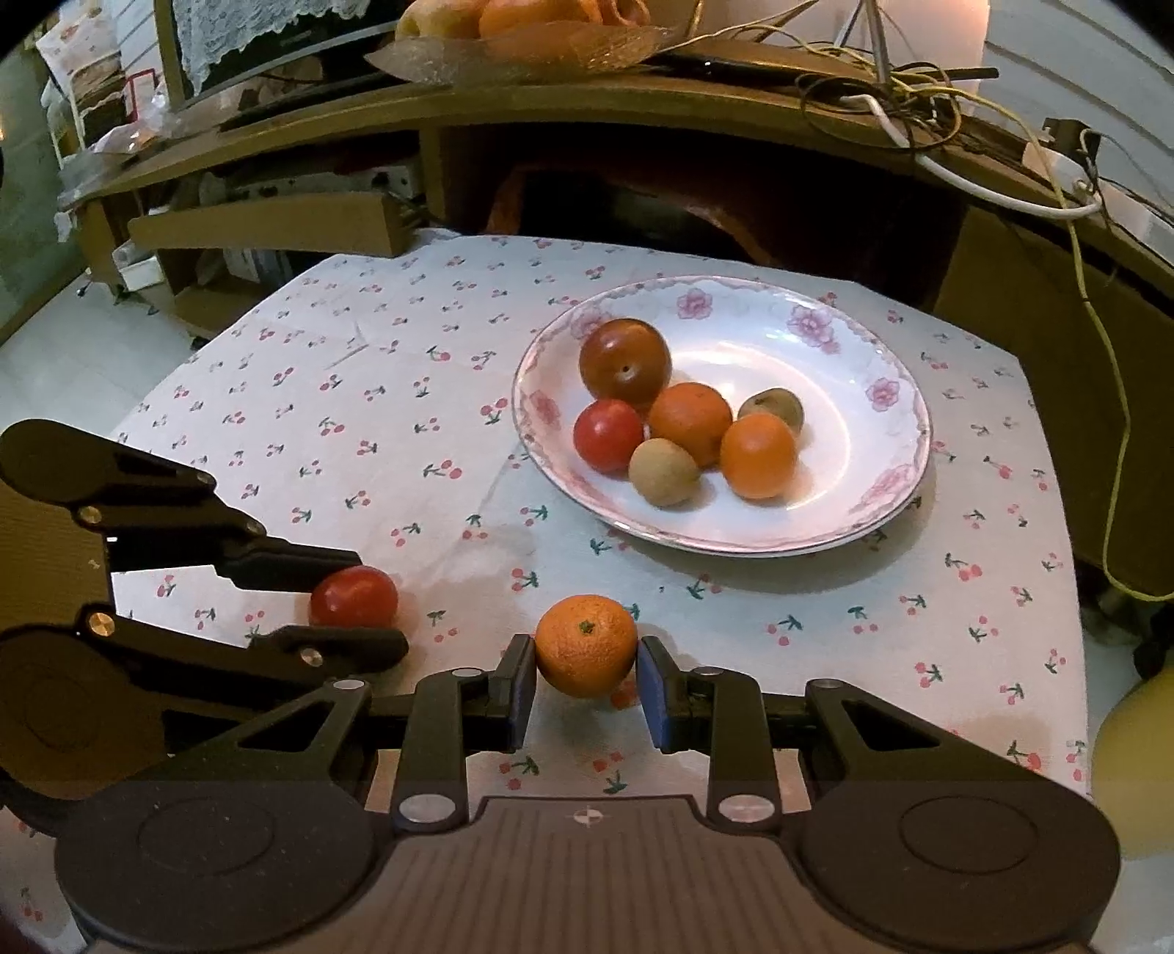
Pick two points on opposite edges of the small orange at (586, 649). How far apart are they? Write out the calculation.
Real span: about 2.8 cm
Edges: (586, 594), (586, 698)
Span in the image = 698 - 594 = 104 px
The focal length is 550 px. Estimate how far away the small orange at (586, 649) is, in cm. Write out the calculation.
Depth = focal length * real span / span in the image = 550 * 2.8 / 104 = 14.8 cm
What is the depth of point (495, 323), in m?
0.313
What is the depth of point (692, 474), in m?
0.197
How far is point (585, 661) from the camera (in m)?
0.136
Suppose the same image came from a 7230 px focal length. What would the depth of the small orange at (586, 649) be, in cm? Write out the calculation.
Depth = focal length * real span / span in the image = 7230 * 2.8 / 104 = 194.7 cm
